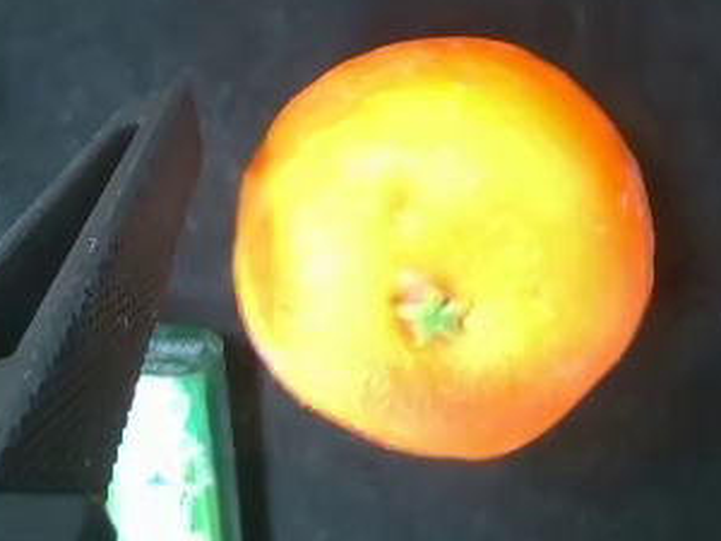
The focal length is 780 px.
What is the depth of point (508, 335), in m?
0.119
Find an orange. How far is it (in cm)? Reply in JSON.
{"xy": [445, 220], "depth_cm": 11.5}
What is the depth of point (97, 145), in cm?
10.6
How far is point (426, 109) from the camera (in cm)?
11.6
